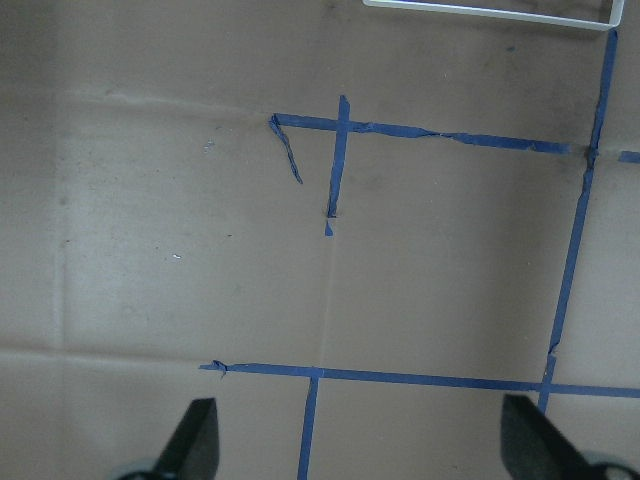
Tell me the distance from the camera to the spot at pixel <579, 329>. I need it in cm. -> 47.1 centimeters.
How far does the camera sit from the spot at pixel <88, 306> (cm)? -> 44.0 centimeters.
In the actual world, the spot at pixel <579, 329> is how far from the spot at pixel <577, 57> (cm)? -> 26.3 centimeters.
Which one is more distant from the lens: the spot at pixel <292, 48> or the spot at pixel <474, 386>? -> The spot at pixel <474, 386>.
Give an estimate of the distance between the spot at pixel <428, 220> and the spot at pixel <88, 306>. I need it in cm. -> 33.3 centimeters.
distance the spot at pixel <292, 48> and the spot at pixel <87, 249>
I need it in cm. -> 26.1 centimeters.
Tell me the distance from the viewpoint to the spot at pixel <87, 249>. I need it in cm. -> 43.0 centimeters.
